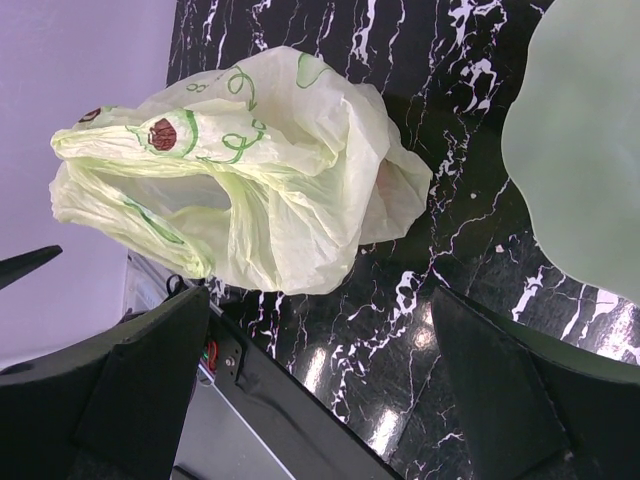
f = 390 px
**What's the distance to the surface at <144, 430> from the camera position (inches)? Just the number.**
3.8

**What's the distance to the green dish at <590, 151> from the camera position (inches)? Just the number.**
9.9

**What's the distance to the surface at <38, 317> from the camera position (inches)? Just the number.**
29.0

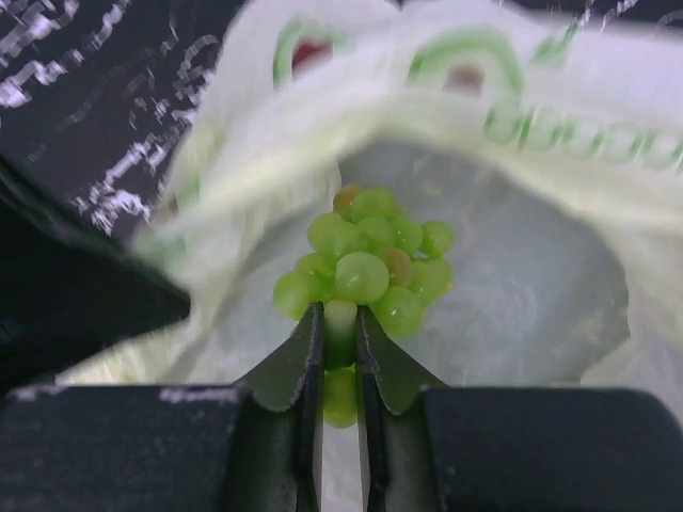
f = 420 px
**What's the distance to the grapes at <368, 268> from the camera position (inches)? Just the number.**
5.7

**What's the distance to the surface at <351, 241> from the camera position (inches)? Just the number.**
6.4

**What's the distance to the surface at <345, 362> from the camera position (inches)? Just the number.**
5.1

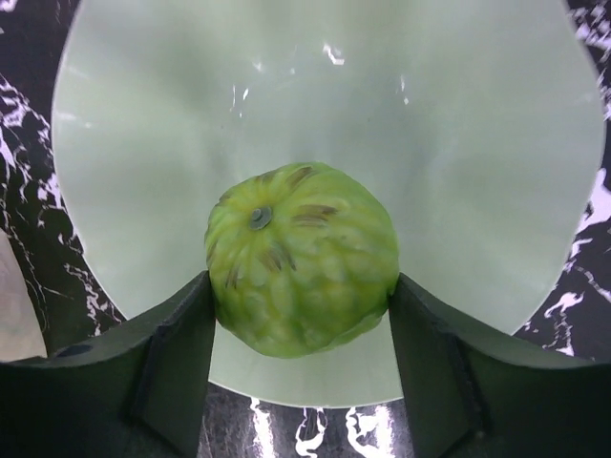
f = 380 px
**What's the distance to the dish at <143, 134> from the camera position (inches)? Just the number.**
7.2

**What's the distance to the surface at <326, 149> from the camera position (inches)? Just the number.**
8.1

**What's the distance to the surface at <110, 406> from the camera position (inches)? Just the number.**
2.5

